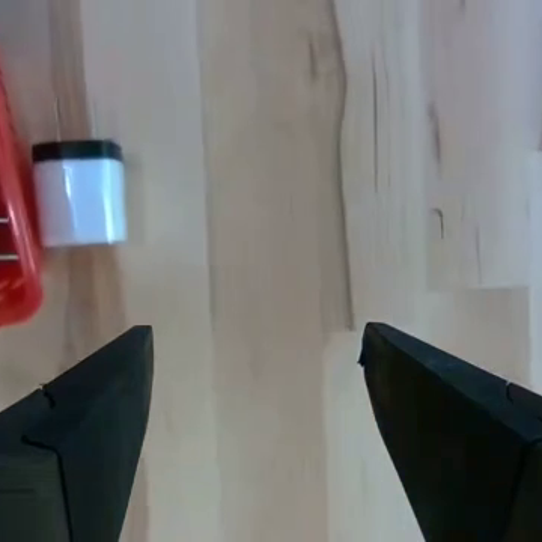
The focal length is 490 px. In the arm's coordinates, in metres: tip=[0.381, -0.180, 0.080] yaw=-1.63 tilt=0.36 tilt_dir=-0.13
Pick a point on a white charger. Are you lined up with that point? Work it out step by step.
White charger: at (77, 191)
Where the gripper would land: (244, 316)
Error right in the image: about -0.059 m
Error up in the image: about 0.045 m
Image right, in the arm's axes = (cos(yaw), sin(yaw)) = (cos(-1.63), sin(-1.63)) = (-0.059, -0.998)
Image up, in the arm's axes = (-sin(yaw), cos(yaw)) = (0.998, -0.059)
Move = error right * image right + error up * image up = -0.059 * (-0.059, -0.998) + 0.045 * (0.998, -0.059) = (0.048, 0.056) m
Goal = tip + move = (0.381, -0.180) + (0.048, 0.056) = (0.429, -0.124) m
Length of the move = sqrt(0.048^2 + 0.056^2) = 0.074 m
Lined up (within 0.02 m)? 0.074 >= 0.02, so no
